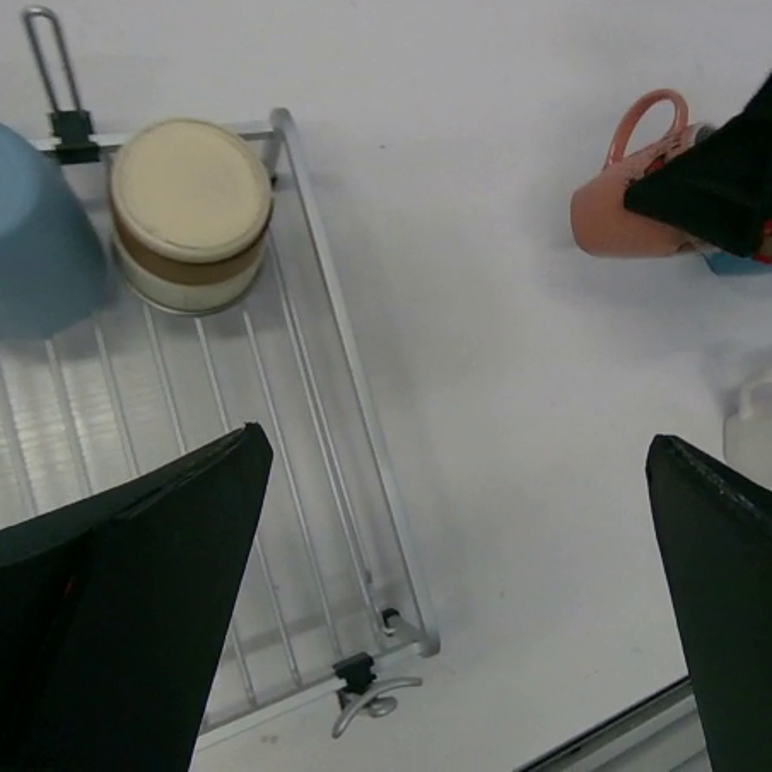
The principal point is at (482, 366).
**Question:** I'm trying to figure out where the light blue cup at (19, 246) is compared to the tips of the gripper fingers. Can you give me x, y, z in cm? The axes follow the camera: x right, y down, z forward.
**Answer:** (-16.7, -6.2, 9.7)

